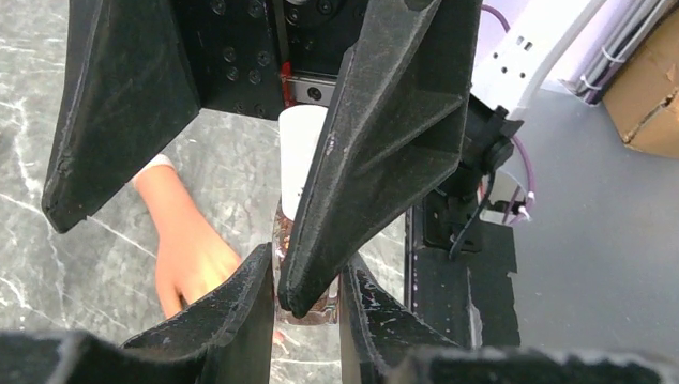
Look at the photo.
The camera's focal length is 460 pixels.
Operator: Measure the straight-line distance from the spot at [361, 352] to the spot at [545, 339]. Measure in inches.
Robot: 19.1 inches
Operator: Between the spot at [539, 206] and the spot at [320, 188], how far is it in inches?
Robot: 22.4 inches
Operator: i need the depth for the spot at [539, 206]
Measure in inches.
Robot: 24.0 inches
Operator: Depth to the spot at [246, 224], please. Measure in inches.
Robot: 20.7 inches
Operator: Which is closer: the spot at [498, 63], the spot at [361, 352]?
Robot: The spot at [361, 352]
Operator: hey which is further back, the spot at [677, 302] or the spot at [320, 188]
Robot: The spot at [677, 302]
